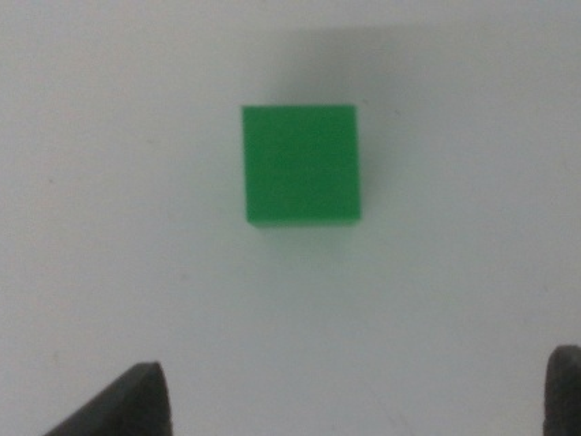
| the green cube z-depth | 0.26 metres |
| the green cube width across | 0.05 metres |
